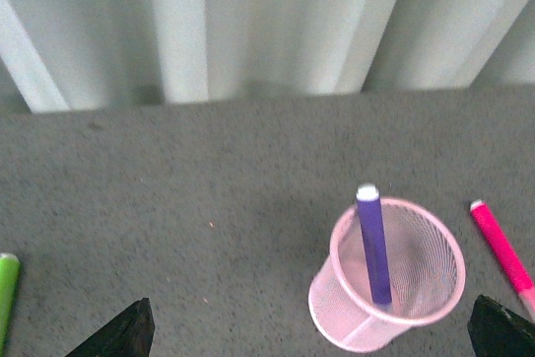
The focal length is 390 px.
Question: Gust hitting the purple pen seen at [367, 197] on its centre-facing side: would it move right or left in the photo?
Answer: right

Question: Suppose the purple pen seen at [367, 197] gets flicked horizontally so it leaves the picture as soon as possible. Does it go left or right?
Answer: right

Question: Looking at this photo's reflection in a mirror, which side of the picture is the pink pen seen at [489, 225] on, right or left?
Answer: left

